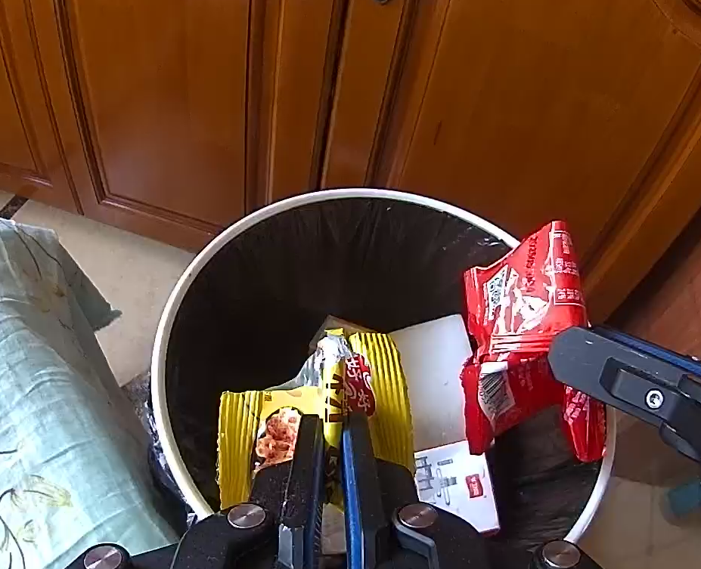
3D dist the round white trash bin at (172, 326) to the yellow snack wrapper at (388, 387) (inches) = 4
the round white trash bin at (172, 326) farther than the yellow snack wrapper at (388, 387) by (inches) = 2
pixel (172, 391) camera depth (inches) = 6
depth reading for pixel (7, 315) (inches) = 8
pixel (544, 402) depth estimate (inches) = 6
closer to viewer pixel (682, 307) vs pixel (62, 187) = pixel (682, 307)
